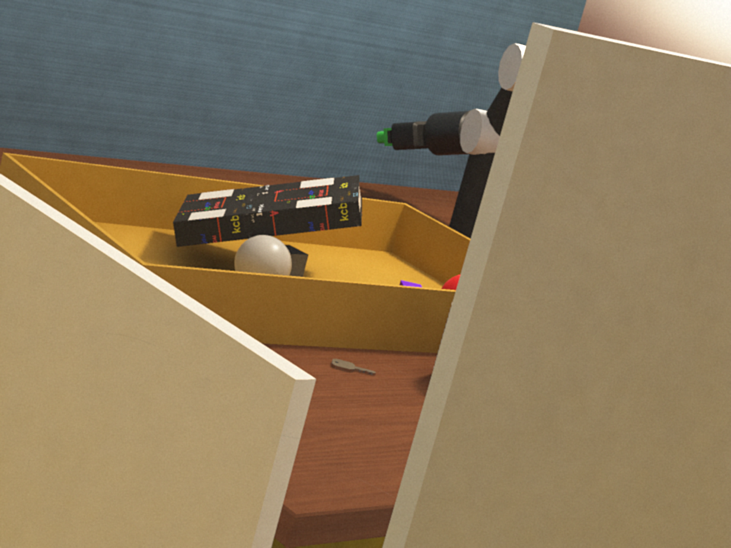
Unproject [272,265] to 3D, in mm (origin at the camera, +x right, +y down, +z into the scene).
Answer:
(-107, -10, 1754)

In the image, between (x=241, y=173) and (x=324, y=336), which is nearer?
(x=324, y=336)

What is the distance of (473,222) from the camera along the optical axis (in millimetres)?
2180

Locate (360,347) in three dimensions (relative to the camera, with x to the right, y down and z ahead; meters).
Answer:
(-0.005, 0.081, 1.683)

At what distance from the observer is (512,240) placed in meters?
1.054

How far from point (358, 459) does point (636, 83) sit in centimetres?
45.2

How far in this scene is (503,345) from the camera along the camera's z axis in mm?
1088

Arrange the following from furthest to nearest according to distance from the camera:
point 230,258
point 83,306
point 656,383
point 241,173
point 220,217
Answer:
point 241,173, point 230,258, point 220,217, point 83,306, point 656,383

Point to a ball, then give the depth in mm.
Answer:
[263,256], 1752 mm

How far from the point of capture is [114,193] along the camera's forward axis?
1903 mm

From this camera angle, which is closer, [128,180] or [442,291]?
[442,291]

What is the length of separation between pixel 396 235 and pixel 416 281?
0.470ft

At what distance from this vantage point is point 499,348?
1.086 meters

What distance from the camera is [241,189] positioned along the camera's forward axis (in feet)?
6.302

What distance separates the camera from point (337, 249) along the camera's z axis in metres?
2.102

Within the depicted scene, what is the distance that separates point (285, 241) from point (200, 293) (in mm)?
526

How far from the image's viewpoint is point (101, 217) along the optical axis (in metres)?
1.904

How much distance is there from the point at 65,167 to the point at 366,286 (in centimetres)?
43.9
